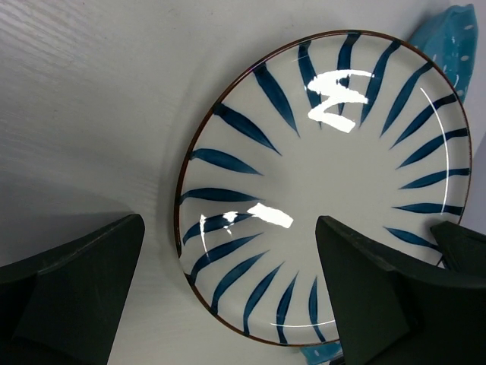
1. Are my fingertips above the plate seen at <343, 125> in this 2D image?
nope
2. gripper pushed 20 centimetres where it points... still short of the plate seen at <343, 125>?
nope
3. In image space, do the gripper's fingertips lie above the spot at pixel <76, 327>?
yep
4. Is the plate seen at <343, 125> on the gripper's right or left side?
right
